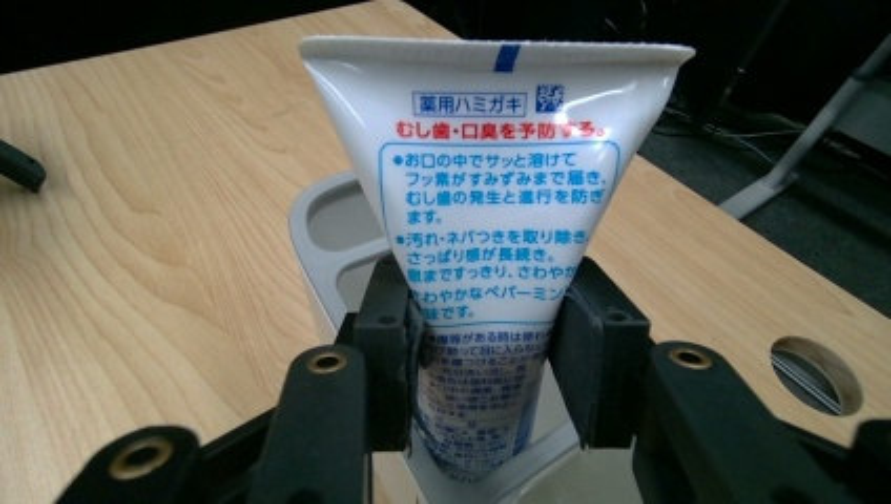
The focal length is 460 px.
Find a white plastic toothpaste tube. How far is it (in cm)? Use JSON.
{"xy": [492, 131], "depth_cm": 7.2}
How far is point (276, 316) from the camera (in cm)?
25.6
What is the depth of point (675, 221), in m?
0.343
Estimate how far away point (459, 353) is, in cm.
8.4
